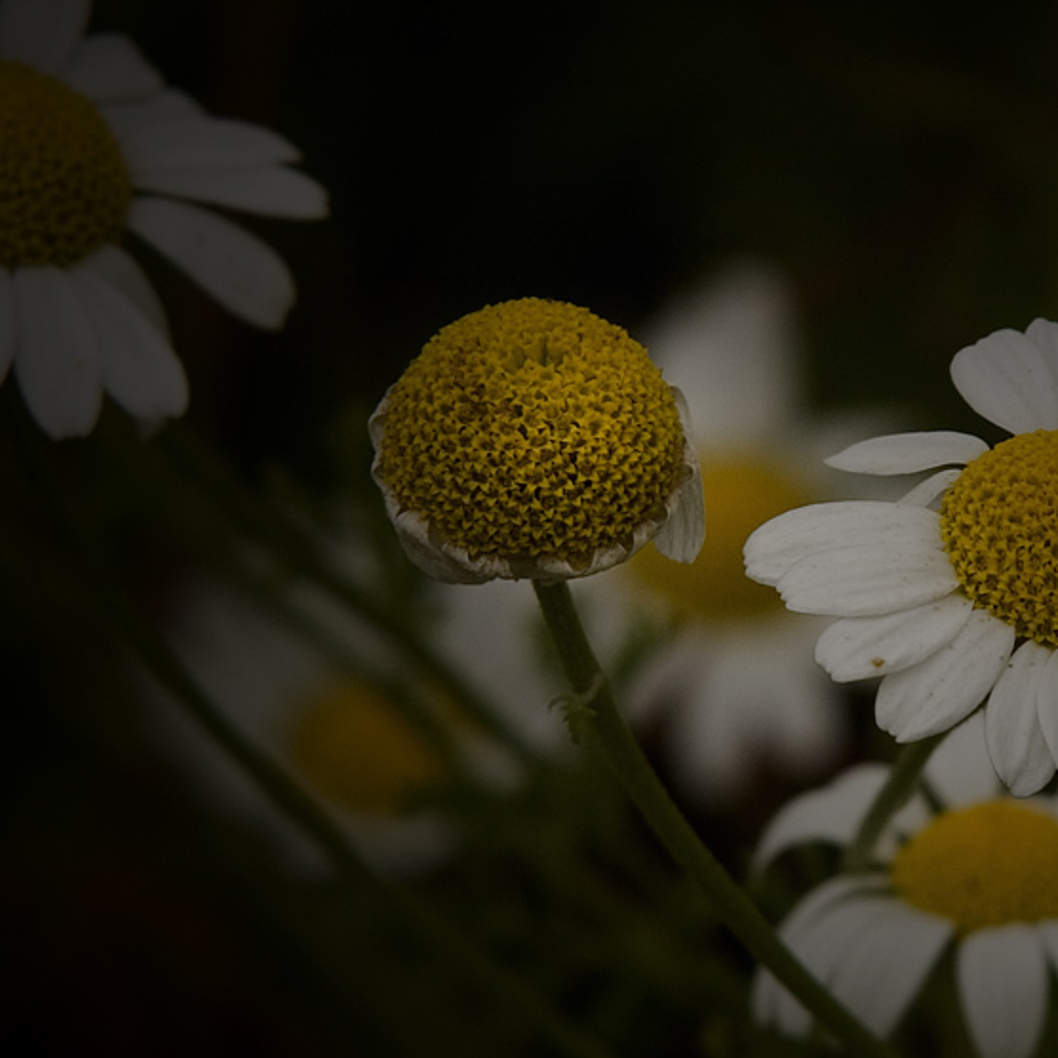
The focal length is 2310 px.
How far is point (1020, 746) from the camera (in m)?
0.072
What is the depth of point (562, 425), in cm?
7.5
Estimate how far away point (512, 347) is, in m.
0.076
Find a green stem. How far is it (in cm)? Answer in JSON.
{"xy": [724, 885], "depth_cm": 7.7}
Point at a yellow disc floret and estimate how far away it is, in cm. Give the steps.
Position in the image: (533, 436)
Endpoints: (381, 425), (685, 448)
Span in the image = √((685 − 381)² + (448 − 425)²) = 305 px
Physical span ≈ 1.0 cm
Depth = focal length × physical span / span in the image = 2310 × 1.0 / 305 = 7.6 cm
